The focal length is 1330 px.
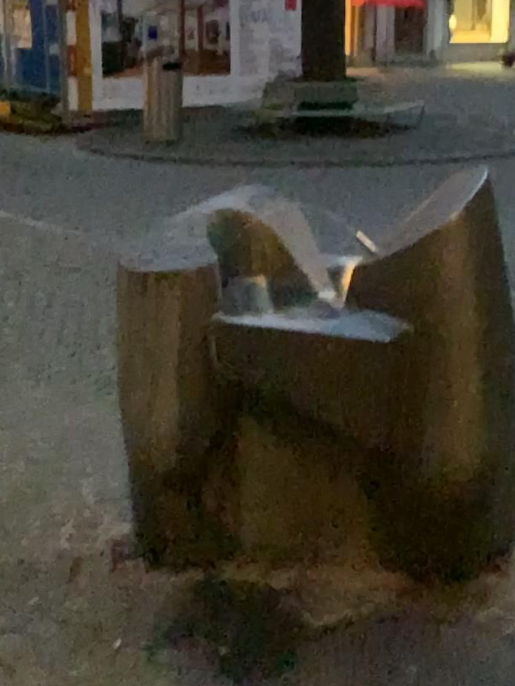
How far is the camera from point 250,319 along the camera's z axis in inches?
148

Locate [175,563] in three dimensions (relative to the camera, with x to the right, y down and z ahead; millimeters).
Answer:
(-232, 635, 3974)

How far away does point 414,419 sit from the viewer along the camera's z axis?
145 inches

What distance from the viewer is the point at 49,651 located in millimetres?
3367

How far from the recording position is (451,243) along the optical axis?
144 inches

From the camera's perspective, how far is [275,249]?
165 inches

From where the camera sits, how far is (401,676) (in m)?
3.34

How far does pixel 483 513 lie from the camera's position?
3.72 meters

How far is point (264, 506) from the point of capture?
3.92m

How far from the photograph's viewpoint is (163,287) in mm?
3839
